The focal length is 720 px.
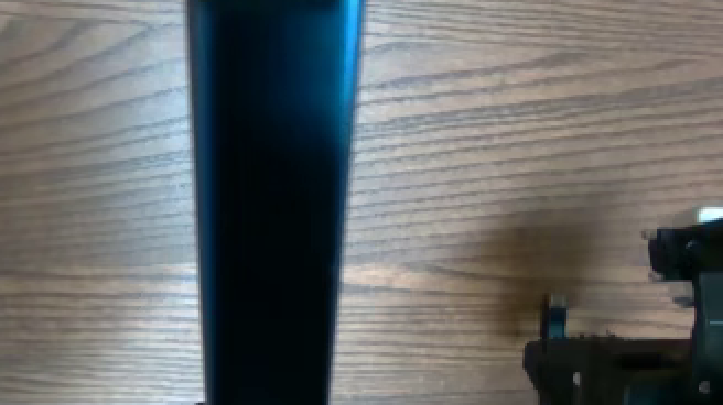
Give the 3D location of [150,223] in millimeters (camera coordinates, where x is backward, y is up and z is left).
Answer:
(-352, -11, 106)

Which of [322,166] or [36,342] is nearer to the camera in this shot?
[322,166]

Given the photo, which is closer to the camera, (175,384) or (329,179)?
(329,179)

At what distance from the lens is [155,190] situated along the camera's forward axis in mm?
351

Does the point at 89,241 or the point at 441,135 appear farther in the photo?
the point at 441,135

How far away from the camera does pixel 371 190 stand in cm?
38.8

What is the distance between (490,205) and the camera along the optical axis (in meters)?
0.412

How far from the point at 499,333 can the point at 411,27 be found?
178 millimetres

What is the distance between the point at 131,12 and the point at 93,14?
0.71 inches

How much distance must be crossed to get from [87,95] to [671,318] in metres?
0.362

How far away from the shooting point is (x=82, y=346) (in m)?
0.346

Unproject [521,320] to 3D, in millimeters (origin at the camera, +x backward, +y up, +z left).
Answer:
(-424, -67, -89)

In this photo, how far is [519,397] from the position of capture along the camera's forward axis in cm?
42.8

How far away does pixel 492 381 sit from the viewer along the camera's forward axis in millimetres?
422

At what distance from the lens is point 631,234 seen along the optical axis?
44.3cm

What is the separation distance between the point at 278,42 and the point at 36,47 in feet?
1.070

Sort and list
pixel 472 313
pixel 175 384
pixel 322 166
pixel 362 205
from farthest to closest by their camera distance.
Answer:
1. pixel 472 313
2. pixel 362 205
3. pixel 175 384
4. pixel 322 166

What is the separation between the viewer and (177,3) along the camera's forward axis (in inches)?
13.66

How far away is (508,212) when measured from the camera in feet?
1.363

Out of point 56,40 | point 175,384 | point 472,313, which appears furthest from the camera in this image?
point 472,313

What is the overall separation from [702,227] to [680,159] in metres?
0.149

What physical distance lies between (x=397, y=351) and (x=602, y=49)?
0.680ft

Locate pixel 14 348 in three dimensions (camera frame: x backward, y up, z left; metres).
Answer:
(-0.335, -0.072, 0.170)
